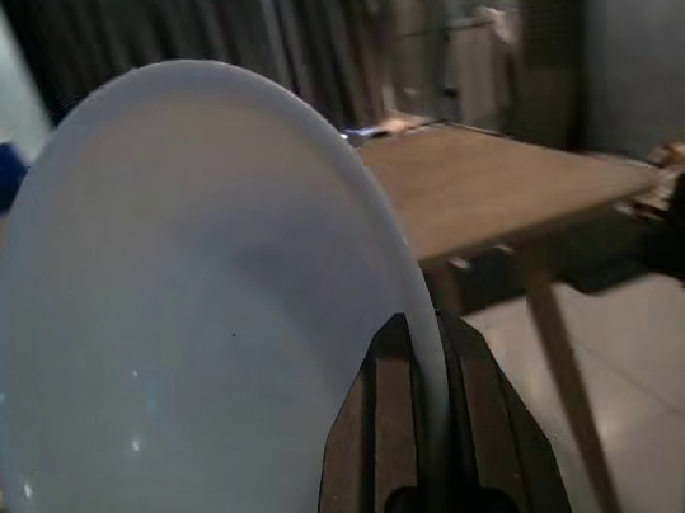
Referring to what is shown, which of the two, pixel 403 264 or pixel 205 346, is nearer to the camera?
pixel 403 264

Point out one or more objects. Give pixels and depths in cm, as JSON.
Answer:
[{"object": "bowl", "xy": [186, 306], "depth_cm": 15.0}]

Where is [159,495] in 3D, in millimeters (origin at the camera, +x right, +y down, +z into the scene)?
(-50, 66, 144)

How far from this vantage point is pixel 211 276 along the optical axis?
14.6 cm

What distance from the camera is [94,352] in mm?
153

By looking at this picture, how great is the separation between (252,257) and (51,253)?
5.8cm

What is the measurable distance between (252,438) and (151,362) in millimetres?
40

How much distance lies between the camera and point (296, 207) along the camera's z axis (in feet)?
0.40

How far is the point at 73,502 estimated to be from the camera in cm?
14.5

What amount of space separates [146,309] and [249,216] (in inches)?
1.80

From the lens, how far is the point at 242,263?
140mm

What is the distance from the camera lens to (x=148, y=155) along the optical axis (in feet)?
0.44

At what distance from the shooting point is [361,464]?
0.222 ft

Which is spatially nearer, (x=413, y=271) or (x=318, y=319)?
(x=413, y=271)

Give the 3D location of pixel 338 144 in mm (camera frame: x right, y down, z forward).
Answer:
(-1, -20, 90)

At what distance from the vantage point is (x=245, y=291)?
141 millimetres

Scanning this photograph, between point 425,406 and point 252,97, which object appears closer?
point 425,406

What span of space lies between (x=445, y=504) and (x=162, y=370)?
0.10 metres
